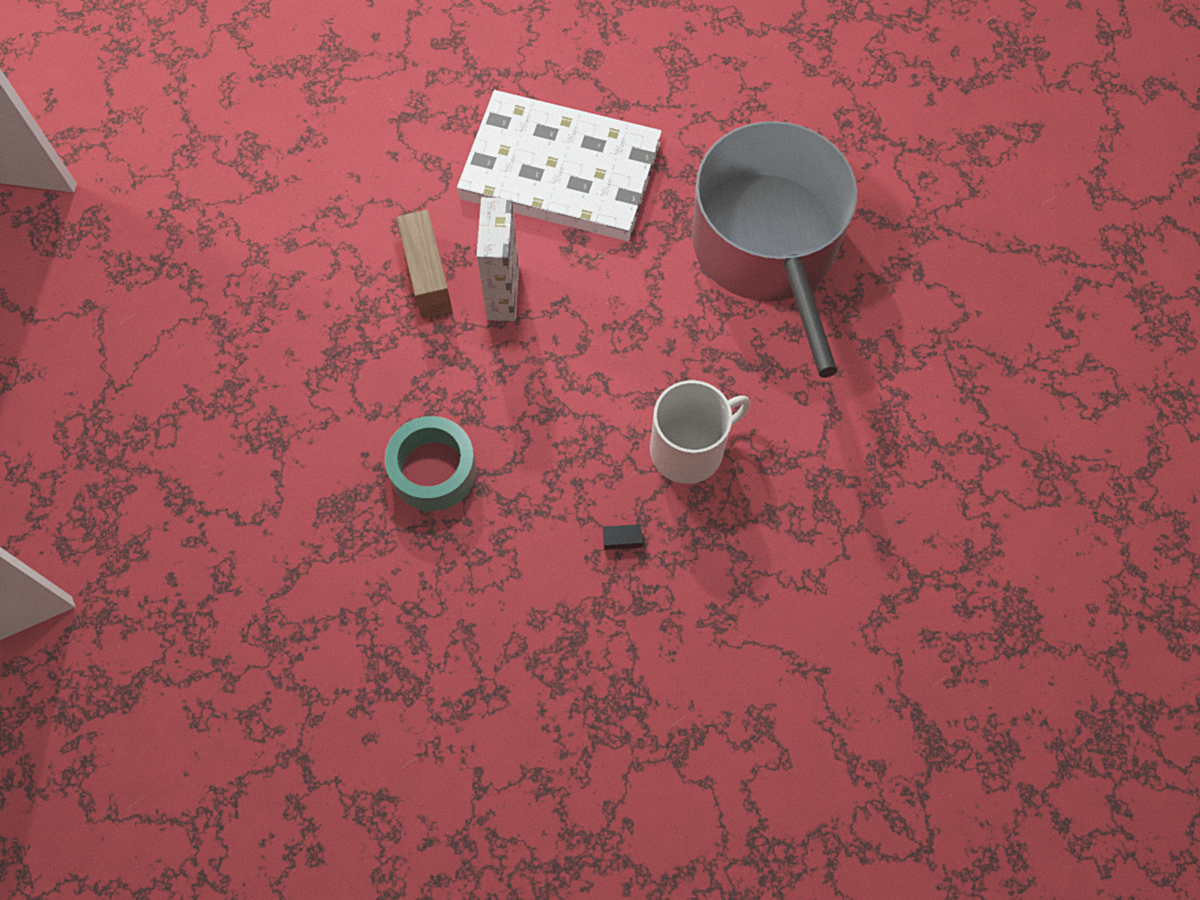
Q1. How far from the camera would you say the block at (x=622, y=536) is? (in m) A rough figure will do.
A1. 1.5 metres

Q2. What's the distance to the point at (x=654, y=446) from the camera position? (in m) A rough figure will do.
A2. 1.5 metres

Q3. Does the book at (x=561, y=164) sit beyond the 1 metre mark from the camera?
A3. yes

